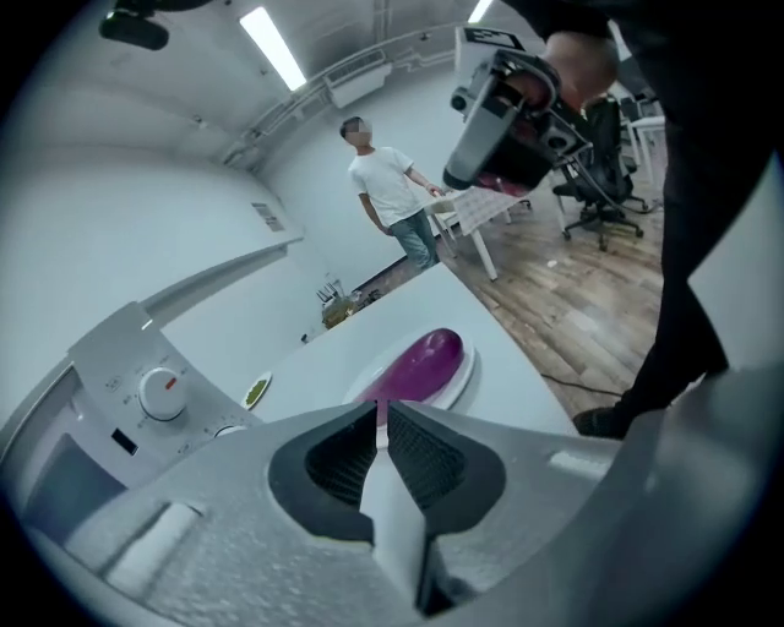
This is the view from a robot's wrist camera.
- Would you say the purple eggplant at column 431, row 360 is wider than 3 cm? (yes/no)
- Yes
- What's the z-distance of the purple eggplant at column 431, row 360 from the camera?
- Its depth is about 6.0 in.
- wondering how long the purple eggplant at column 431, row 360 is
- 3.3 in end to end.
